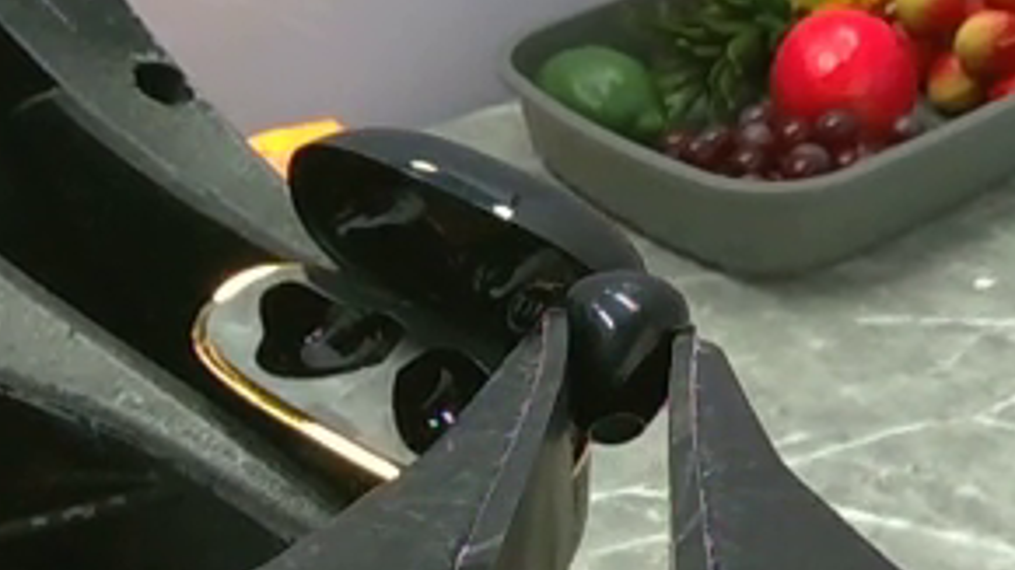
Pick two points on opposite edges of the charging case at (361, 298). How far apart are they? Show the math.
Actual span ≈ 4.3 cm
Edge pixels: (242, 399), (518, 168)
Apparent span = √((518 - 242)² + (399 - 168)²) = 360 px
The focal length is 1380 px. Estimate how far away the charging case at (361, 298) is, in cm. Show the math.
Depth = focal length · actual span / apparent span = 1380 · 4.3 / 360 = 16.5 cm
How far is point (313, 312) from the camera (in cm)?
17.6
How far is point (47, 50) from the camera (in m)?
0.195
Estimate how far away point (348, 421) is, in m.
0.161
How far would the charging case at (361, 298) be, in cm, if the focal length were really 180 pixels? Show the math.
Depth = focal length · actual span / apparent span = 180 · 4.3 / 360 = 2.1 cm
